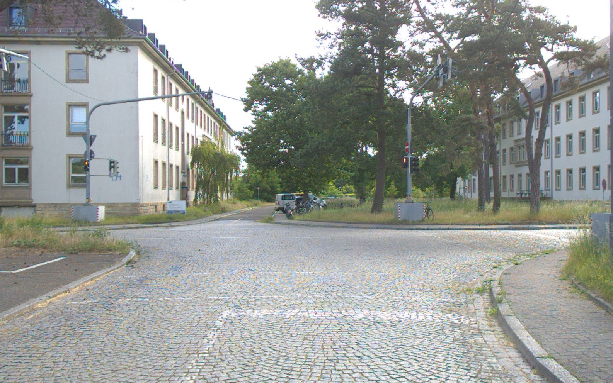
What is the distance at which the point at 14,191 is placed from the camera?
4419 centimetres

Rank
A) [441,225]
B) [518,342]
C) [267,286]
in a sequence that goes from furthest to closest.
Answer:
[441,225]
[267,286]
[518,342]

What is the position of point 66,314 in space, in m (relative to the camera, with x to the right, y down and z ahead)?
(-3.28, 1.61, 8.69)

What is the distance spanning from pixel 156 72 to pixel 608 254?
44.8 m

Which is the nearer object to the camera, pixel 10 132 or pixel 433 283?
pixel 433 283

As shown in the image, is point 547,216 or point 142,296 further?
point 547,216

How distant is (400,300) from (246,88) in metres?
45.4

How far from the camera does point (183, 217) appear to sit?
139 feet

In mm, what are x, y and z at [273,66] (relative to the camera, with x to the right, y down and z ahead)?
(-2832, -10361, 54668)

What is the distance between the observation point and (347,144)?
37021 millimetres

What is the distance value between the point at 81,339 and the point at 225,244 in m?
13.2

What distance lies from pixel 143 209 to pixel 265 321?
39.3m

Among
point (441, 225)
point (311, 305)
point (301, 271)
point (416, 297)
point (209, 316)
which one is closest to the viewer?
point (209, 316)

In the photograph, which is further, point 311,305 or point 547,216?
point 547,216

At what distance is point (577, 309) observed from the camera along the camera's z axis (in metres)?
7.89

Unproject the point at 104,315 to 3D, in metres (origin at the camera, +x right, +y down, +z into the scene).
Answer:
(-2.70, 1.59, 8.50)

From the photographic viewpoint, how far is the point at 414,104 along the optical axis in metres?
36.6

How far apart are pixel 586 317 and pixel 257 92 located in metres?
46.7

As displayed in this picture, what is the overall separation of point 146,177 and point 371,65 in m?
19.0

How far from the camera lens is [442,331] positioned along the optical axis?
23.9 feet

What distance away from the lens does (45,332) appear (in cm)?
744

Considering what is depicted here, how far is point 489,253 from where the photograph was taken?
16916mm

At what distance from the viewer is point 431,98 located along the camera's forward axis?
38.2 metres
